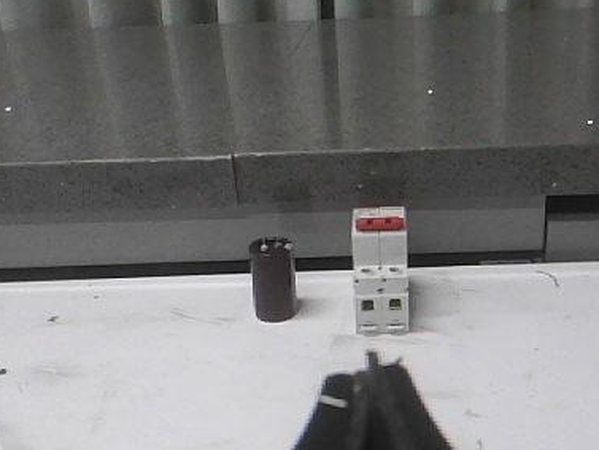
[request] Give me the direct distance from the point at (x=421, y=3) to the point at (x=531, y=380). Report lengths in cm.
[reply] 79.8
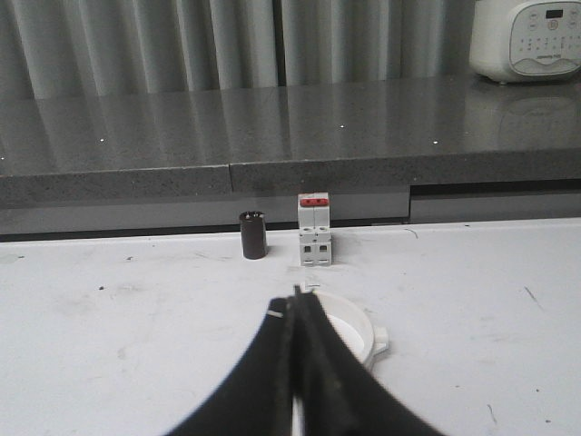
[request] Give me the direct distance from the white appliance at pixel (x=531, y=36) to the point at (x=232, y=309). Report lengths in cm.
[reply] 77.8
